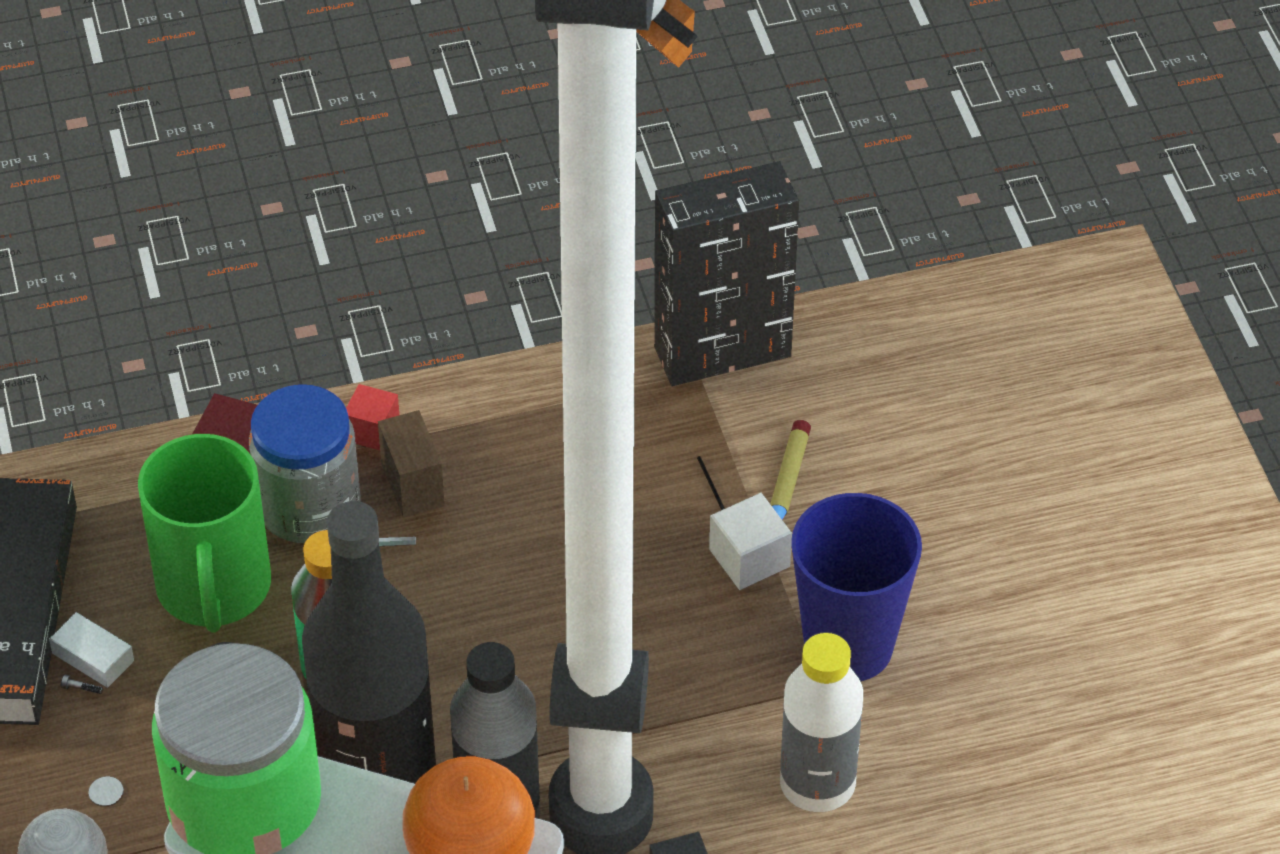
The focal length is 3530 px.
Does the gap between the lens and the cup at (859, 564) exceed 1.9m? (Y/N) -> Y
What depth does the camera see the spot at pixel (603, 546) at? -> 2.07m
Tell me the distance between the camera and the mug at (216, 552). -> 2.35m
